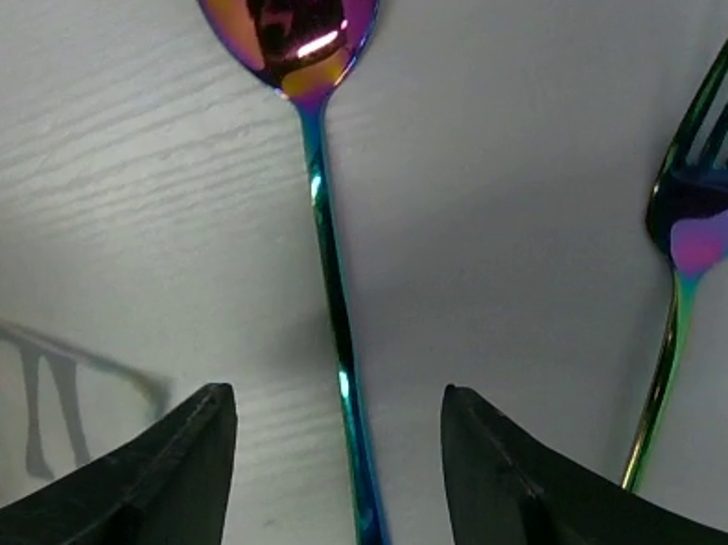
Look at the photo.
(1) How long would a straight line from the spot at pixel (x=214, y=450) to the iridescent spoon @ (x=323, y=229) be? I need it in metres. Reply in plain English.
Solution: I get 0.059 m.
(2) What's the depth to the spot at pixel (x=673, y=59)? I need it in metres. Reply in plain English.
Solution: 0.158 m or so.
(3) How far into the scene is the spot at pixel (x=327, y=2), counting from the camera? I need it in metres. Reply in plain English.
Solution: Approximately 0.144 m.
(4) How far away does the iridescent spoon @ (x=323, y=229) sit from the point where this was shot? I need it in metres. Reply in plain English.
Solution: The iridescent spoon @ (x=323, y=229) sits about 0.166 m away.
